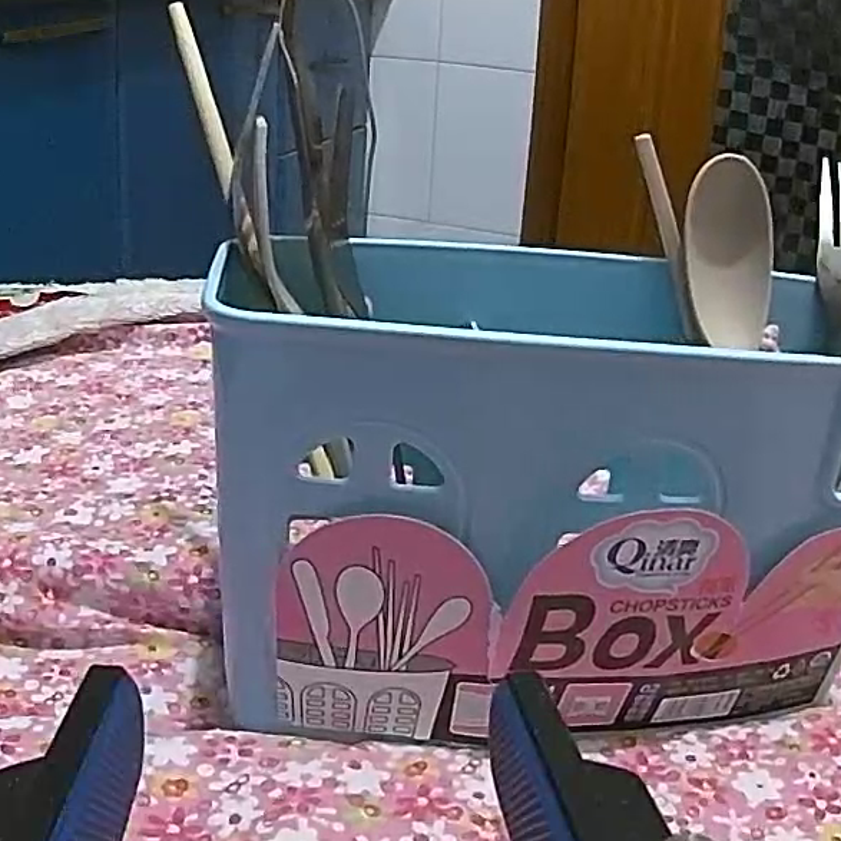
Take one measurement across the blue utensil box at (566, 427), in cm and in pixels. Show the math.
True size ≈ 12.7 cm
Endpoints: (559, 251), (580, 729)
Apparent size = √((580 - 559)² + (729 - 251)²) = 478 px
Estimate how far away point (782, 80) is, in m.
1.189
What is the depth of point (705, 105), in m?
1.247
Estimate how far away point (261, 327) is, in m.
0.174
